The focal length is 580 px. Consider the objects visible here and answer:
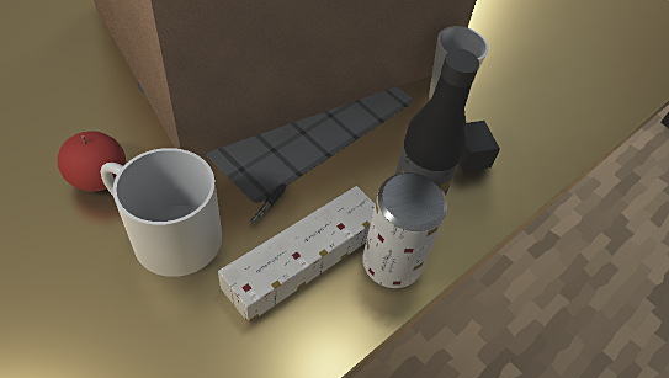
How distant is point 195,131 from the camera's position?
65.7 cm

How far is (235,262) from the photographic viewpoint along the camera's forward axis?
57.2 cm

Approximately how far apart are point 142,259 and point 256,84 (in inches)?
8.54

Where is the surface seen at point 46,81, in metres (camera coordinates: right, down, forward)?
(-0.341, -0.128, 0.739)

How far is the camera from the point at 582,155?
0.745 meters

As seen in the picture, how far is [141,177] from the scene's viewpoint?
584 millimetres

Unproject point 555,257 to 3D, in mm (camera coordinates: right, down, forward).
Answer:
(577, 181, 1465)

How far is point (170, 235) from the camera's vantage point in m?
0.540

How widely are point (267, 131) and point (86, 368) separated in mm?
321

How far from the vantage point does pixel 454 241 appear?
25.56 inches

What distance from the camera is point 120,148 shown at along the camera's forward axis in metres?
0.637

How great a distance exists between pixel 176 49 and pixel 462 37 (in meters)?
0.362

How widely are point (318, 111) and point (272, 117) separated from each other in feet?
0.214

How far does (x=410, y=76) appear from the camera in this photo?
78.8 centimetres

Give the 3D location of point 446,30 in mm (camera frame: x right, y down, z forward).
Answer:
(142, -201, 721)

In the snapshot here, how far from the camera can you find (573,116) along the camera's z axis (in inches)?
31.03
